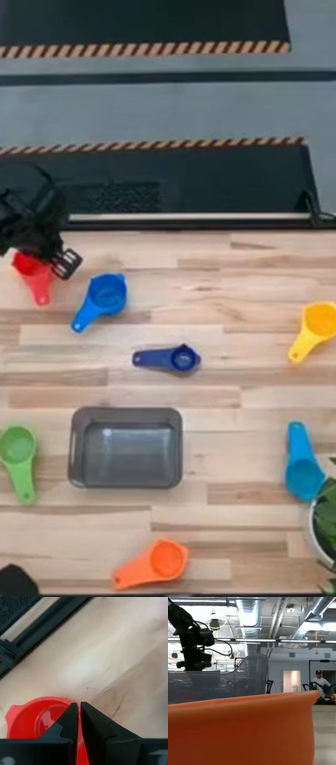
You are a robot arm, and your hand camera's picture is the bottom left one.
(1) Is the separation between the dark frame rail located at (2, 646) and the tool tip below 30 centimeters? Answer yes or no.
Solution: Yes.
